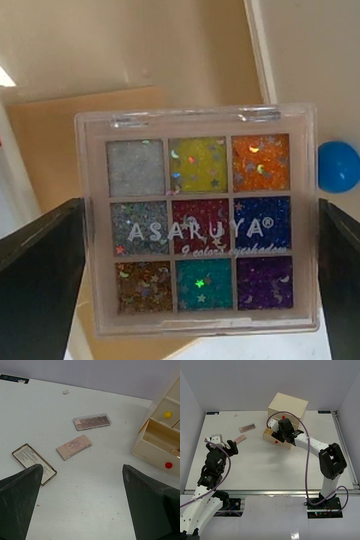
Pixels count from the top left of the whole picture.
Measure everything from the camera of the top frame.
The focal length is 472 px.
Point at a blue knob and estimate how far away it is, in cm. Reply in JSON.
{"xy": [340, 166], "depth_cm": 16.6}
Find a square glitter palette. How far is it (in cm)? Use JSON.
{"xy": [198, 220], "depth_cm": 14.0}
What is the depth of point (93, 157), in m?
0.14
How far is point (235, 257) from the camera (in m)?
0.14
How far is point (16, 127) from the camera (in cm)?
20.1
